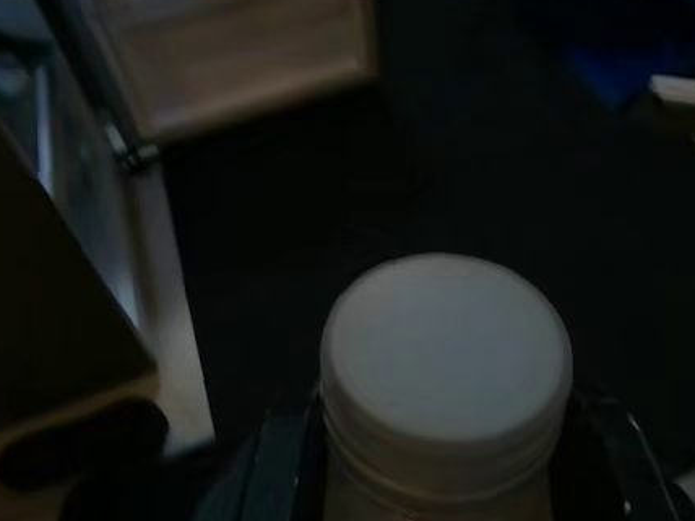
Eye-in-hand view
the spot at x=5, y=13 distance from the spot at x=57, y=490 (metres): 0.72
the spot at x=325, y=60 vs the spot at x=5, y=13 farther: spot at x=325, y=60
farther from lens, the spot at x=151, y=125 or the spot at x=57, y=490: spot at x=151, y=125
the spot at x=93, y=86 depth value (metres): 1.22
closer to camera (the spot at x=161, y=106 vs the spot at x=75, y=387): spot at x=75, y=387
